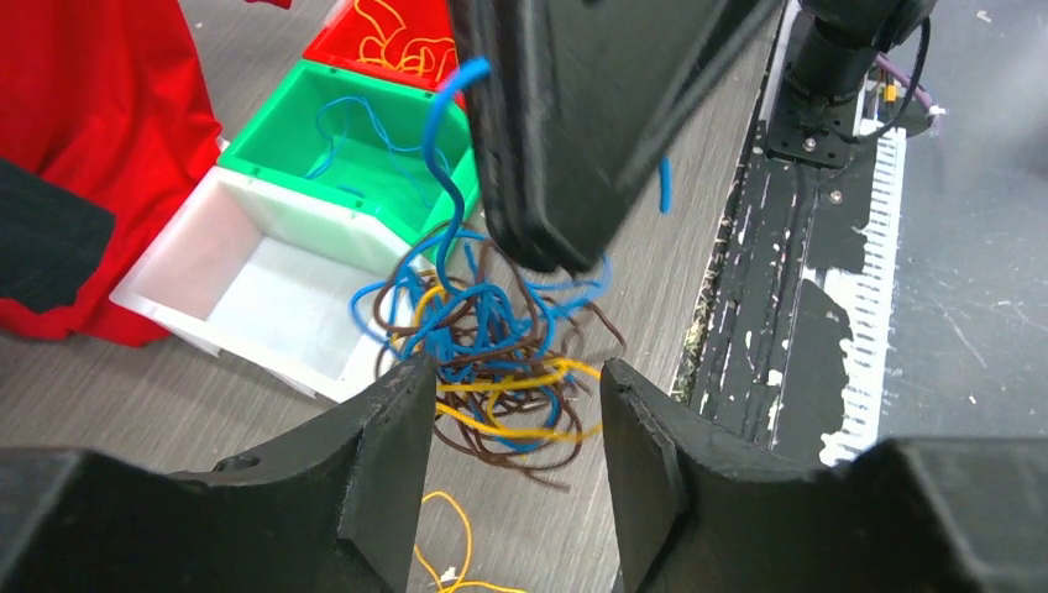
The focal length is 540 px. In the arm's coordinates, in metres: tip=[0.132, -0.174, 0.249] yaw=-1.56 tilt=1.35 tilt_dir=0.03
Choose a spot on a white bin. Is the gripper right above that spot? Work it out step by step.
White bin: at (256, 264)
Spot straight below the gripper: (514, 363)
Error right in the image ≈ -0.236 m
Error up in the image ≈ 0.178 m
Image right, in the arm's axes = (cos(yaw), sin(yaw)) = (cos(-1.56), sin(-1.56)) = (0.011, -1.000)
Image up, in the arm's axes = (-sin(yaw), cos(yaw)) = (1.000, 0.011)
Move = error right * image right + error up * image up = -0.236 * (0.011, -1.000) + 0.178 * (1.000, 0.011) = (0.175, 0.238) m
Target = tip + move = (0.132, -0.174) + (0.175, 0.238) = (0.307, 0.064) m
Distance to move = sqrt(0.175^2 + 0.238^2) = 0.295 m
Lined up (within 0.02 m)? 0.295 >= 0.02, so no
